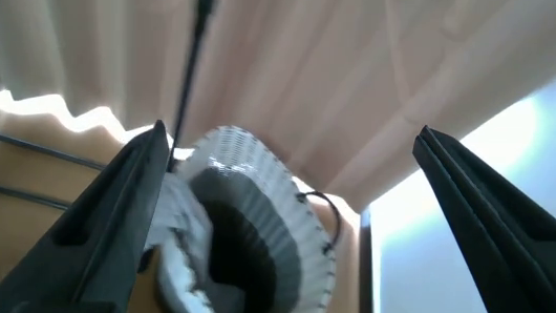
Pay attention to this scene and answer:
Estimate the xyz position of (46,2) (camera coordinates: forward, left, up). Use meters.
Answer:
(0.808, 0.565, 0.376)

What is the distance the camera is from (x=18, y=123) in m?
1.098

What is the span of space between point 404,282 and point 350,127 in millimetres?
519

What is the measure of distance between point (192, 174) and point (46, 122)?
0.673 metres

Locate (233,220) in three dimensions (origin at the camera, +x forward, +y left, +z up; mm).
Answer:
(1085, 139, -203)

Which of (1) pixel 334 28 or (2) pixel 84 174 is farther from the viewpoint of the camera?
(2) pixel 84 174

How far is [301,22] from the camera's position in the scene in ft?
2.596

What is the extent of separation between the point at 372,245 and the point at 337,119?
552mm

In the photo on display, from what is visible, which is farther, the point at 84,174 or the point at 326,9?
the point at 84,174

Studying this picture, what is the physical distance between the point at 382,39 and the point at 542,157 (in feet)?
1.531

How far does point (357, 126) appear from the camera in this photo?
3.482 ft

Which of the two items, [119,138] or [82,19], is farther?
[119,138]

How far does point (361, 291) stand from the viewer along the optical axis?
1.267 meters

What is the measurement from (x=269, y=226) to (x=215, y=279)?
25.0cm

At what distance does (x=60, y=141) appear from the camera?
3.672ft

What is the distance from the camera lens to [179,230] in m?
0.582

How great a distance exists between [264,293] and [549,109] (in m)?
0.884

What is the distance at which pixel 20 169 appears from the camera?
102.4cm

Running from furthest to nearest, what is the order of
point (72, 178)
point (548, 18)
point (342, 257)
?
point (342, 257) → point (72, 178) → point (548, 18)

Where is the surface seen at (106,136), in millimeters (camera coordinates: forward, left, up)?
(1188, 604, 72)

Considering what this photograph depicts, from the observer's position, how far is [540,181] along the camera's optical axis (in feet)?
2.601

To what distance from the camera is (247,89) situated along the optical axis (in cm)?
100.0

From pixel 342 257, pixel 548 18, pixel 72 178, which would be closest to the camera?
pixel 548 18
